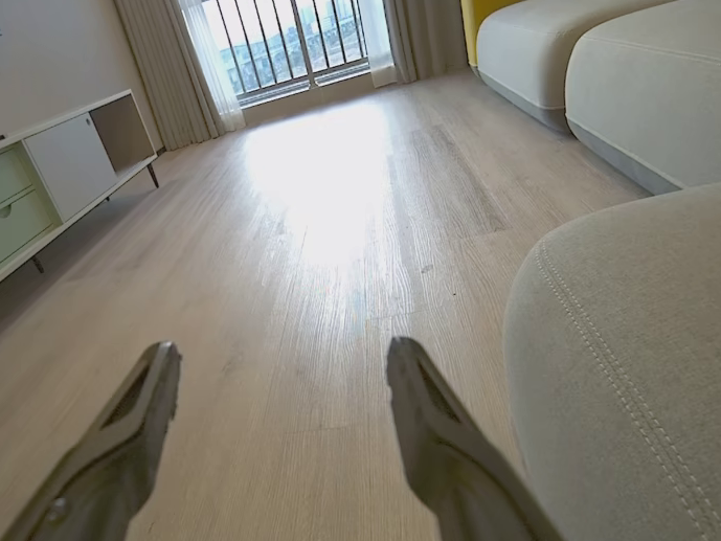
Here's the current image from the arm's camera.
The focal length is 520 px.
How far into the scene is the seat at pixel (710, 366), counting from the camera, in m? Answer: 0.298
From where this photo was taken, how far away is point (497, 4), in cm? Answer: 242.0
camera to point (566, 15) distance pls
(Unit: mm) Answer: 1607
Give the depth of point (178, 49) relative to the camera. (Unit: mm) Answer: 3085
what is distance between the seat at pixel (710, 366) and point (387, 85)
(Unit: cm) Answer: 329.7
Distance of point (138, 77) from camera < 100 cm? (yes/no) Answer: no
